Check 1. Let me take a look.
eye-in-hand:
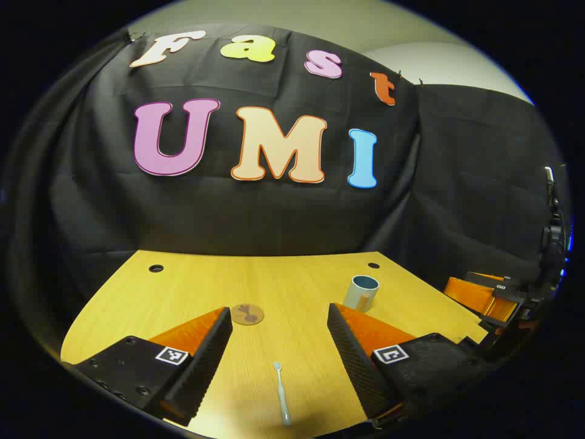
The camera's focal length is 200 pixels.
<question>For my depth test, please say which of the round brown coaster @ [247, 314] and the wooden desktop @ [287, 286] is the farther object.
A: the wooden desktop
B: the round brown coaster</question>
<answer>A</answer>
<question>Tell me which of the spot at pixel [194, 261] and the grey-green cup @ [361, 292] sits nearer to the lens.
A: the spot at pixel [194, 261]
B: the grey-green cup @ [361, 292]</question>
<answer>B</answer>
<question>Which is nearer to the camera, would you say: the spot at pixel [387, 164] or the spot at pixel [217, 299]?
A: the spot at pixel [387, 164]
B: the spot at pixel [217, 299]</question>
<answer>B</answer>
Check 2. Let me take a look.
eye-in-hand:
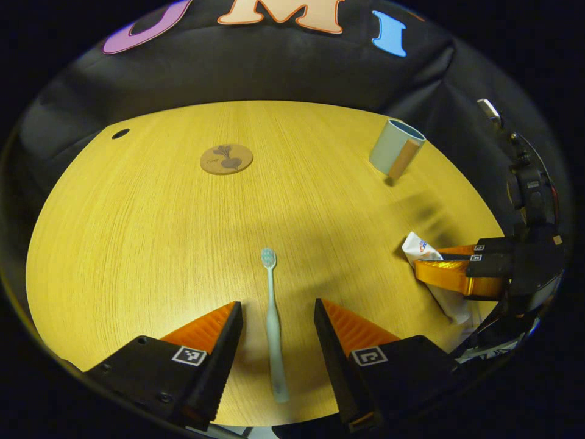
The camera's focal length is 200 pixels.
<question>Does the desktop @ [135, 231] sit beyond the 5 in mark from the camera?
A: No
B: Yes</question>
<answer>B</answer>
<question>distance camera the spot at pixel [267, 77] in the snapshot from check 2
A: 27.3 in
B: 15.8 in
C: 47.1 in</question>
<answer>B</answer>
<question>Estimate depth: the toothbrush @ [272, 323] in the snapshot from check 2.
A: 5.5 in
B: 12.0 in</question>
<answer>A</answer>
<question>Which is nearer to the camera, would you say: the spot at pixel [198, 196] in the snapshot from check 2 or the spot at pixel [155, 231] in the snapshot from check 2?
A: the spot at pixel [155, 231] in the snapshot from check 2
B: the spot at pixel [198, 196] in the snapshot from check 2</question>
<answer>A</answer>
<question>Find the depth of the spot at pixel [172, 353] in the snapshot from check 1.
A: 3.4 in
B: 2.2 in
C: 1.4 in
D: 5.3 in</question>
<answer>B</answer>
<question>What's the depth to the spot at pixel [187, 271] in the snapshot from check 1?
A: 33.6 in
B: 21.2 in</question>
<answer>B</answer>
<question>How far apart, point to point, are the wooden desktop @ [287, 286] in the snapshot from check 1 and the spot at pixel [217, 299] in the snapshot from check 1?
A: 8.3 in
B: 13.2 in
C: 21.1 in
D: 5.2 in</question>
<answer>A</answer>
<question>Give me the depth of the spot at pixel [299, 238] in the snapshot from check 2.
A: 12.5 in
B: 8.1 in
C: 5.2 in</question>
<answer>B</answer>
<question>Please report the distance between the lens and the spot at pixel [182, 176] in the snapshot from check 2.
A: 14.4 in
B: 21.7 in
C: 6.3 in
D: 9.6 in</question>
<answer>D</answer>
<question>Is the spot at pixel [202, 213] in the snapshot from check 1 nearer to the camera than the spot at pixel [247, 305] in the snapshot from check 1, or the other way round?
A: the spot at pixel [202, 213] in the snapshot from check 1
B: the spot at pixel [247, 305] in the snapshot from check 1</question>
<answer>B</answer>
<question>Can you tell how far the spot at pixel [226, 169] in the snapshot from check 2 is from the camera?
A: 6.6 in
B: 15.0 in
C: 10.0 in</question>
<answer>C</answer>
